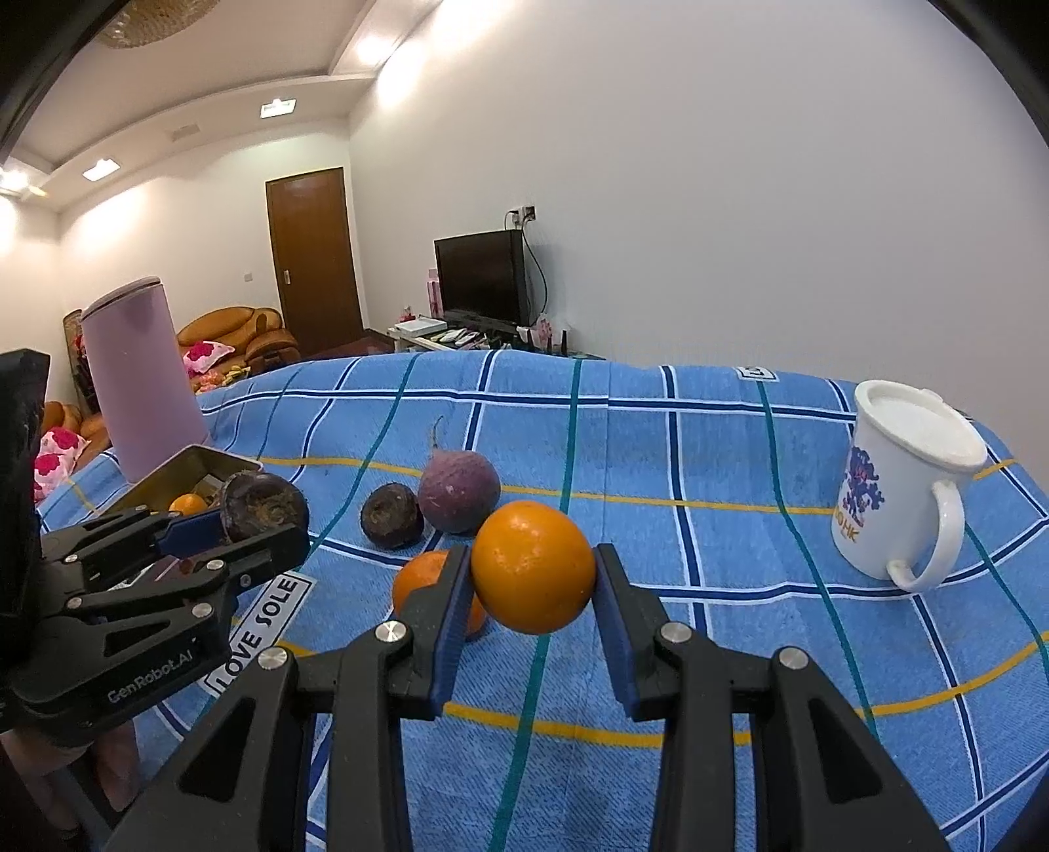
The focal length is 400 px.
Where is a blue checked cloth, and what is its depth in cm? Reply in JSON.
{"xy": [708, 471], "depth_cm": 26.6}
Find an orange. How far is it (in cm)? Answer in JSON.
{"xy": [533, 569], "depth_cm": 9.9}
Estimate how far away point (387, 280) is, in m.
3.248
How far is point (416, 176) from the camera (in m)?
2.246
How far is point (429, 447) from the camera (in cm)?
30.9
